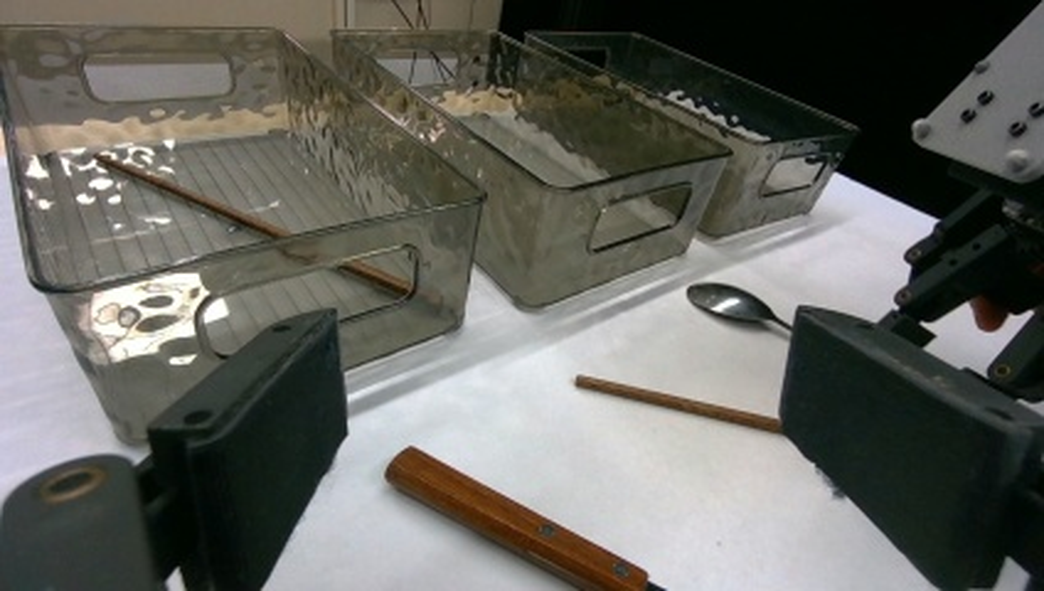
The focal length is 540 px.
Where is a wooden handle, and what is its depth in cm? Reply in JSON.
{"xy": [712, 412], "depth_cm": 25.5}
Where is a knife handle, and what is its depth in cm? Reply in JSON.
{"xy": [419, 474], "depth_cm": 19.4}
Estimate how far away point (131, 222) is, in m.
0.295
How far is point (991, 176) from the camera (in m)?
0.190
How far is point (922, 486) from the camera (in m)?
0.071
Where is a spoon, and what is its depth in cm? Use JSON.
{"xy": [720, 299], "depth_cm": 33.2}
